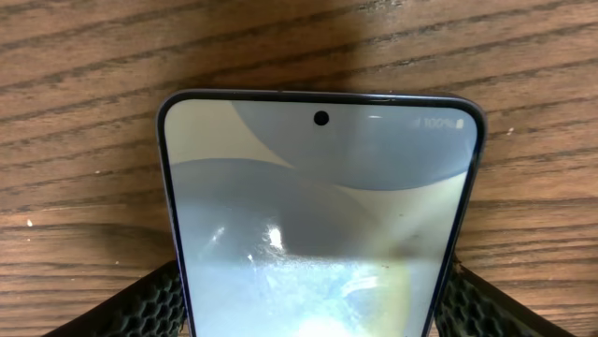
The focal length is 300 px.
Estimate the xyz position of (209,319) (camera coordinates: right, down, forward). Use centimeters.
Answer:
(-2.9, 4.8, 9.6)

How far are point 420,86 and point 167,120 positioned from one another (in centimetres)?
6.2

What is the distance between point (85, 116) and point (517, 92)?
10.8 cm

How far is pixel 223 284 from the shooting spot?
0.09m

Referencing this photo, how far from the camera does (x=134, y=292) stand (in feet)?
0.23

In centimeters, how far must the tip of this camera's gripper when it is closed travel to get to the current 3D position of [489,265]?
6.1

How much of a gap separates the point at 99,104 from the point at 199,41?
0.03 m

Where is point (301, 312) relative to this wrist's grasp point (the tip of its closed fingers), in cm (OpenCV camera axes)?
(0.1, 1.0, -0.1)

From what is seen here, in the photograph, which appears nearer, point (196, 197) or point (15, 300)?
point (196, 197)

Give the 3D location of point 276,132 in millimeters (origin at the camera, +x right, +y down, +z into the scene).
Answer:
(-6, -9, 74)

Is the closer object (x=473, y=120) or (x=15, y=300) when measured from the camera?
(x=473, y=120)

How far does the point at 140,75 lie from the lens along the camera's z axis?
0.236 ft

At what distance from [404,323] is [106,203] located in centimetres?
9.6

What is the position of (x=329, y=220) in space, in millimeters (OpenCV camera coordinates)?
(8, 14, 82)

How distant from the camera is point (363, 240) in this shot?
8.4 cm

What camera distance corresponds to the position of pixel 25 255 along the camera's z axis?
93mm

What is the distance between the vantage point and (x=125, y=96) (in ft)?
0.24

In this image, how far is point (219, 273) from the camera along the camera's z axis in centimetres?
8.9

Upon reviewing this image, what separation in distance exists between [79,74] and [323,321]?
0.10m

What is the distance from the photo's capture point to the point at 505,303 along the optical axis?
65 millimetres

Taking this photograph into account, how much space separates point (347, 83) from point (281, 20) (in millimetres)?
21

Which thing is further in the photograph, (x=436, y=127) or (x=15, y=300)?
(x=15, y=300)

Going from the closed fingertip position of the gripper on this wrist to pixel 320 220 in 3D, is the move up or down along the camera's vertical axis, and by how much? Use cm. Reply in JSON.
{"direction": "up", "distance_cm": 2.0}

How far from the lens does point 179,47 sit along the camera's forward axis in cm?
6.9

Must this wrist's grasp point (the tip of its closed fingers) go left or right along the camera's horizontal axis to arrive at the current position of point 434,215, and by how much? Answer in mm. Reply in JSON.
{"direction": "right", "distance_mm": 37}
